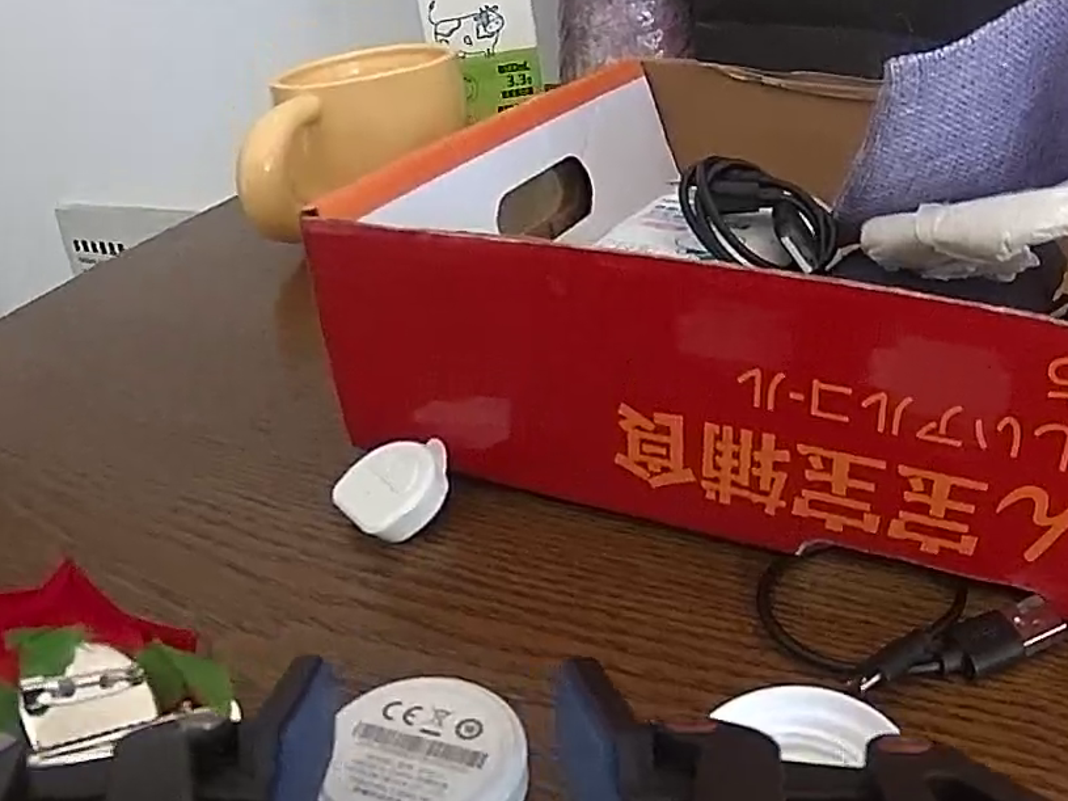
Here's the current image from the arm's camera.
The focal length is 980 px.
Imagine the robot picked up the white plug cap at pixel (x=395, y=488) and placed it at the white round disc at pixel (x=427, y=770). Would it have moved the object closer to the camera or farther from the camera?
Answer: Closer
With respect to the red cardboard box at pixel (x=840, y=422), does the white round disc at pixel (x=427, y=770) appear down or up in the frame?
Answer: Down
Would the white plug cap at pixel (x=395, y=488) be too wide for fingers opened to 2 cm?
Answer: Yes
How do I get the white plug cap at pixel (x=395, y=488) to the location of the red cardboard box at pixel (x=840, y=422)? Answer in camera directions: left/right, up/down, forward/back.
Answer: Right 9.3 cm, up 1.5 cm and back 5.9 cm
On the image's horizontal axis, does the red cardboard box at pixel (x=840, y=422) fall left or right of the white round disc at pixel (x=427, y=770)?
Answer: Right
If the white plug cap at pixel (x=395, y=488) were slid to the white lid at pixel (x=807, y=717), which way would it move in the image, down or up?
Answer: Down
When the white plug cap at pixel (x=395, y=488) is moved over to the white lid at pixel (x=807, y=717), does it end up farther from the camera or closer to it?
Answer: Closer
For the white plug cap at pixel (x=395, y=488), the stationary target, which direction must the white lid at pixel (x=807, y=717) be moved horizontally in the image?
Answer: Left
